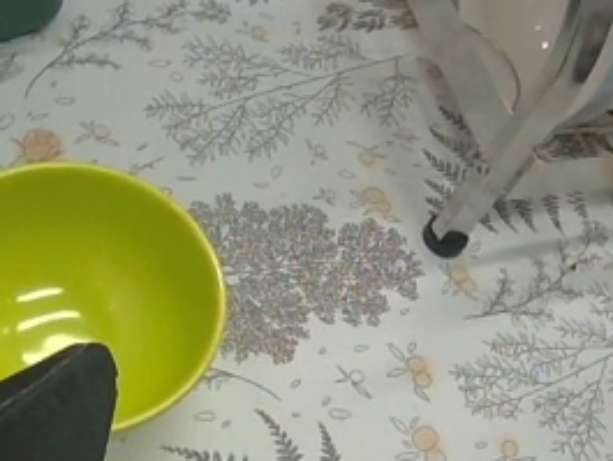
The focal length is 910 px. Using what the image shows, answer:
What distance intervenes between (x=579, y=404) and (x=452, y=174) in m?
0.14

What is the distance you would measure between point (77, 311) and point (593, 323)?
0.26 metres

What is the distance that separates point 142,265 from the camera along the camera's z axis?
37.3 cm

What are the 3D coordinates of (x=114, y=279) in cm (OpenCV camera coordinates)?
(-7.7, 2.0, 37.6)

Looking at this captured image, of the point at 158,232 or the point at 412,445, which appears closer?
the point at 158,232

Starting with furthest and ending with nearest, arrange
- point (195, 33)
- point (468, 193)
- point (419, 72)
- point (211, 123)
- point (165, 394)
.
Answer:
point (419, 72), point (195, 33), point (211, 123), point (468, 193), point (165, 394)

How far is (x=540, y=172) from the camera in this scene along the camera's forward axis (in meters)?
0.42

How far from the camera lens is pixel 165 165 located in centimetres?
44.5

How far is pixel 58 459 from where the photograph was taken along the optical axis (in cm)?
12.9

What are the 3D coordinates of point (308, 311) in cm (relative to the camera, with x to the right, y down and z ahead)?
(0.2, 3.8, 42.3)

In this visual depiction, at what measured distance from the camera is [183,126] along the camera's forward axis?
461 millimetres

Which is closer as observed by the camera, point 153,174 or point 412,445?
point 412,445

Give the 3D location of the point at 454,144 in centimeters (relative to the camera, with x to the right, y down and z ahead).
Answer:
(8.4, -4.8, 51.1)

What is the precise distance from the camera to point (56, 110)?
0.44 m

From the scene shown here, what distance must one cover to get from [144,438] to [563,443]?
19.7cm

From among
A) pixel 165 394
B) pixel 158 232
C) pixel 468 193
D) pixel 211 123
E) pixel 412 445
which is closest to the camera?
pixel 165 394

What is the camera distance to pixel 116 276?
0.38m

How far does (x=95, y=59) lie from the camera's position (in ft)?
1.53

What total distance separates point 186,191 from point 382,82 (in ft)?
0.48

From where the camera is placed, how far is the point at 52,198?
14.22 inches

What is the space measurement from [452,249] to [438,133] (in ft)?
0.27

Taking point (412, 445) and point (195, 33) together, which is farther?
point (195, 33)

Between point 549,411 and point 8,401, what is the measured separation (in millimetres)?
359
